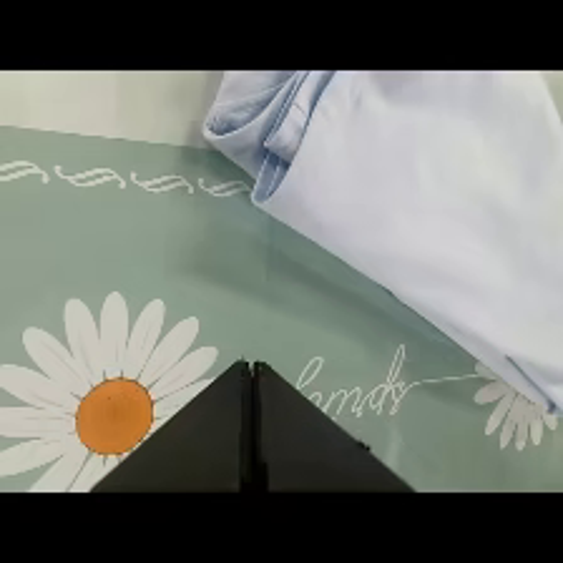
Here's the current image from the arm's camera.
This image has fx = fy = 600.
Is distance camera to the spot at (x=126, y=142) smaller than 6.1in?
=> No
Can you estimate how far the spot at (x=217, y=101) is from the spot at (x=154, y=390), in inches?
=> 5.8in
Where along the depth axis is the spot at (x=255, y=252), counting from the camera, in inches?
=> 12.7in
